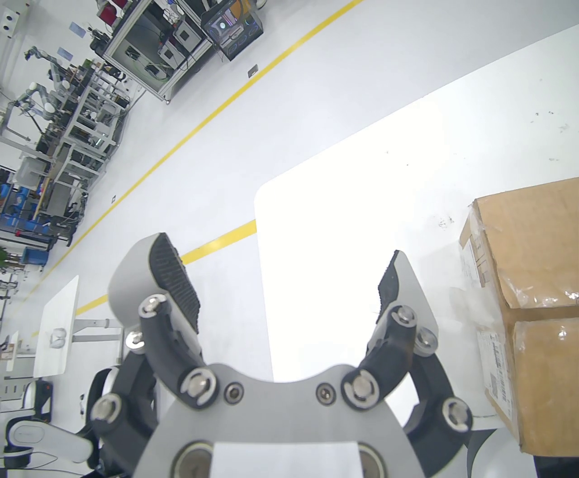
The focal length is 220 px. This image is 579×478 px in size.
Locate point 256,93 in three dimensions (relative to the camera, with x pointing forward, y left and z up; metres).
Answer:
(1.813, 0.213, 1.263)

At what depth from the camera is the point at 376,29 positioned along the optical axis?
131.8 cm

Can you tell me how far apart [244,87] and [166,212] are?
1392 mm

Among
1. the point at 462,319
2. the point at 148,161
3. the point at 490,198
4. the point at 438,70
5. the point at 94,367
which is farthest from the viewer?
the point at 148,161

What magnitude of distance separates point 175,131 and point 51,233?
3.596 m

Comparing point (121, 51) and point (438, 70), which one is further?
point (121, 51)

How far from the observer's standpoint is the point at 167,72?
2.629 metres

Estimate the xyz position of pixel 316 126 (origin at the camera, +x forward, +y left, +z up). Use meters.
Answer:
(1.364, -0.223, 0.727)

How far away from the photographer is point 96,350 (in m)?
2.211

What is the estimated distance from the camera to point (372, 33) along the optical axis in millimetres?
1322

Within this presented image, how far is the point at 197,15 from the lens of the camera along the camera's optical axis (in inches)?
82.66

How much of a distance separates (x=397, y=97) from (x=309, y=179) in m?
1.006

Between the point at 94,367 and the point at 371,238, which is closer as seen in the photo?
the point at 371,238

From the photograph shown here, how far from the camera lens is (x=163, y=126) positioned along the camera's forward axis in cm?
275.5

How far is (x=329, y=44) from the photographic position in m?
1.509

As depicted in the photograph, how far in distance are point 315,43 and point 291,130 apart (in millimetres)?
793

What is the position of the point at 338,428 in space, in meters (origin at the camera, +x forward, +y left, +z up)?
(0.051, -0.014, -0.046)

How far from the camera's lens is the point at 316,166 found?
0.546m

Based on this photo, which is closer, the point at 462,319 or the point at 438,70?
the point at 462,319

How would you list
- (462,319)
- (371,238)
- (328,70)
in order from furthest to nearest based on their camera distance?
(328,70) → (371,238) → (462,319)

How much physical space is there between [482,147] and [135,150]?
12.807 feet

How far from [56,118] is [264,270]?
17.305 ft

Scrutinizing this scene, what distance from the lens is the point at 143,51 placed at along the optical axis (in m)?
2.408
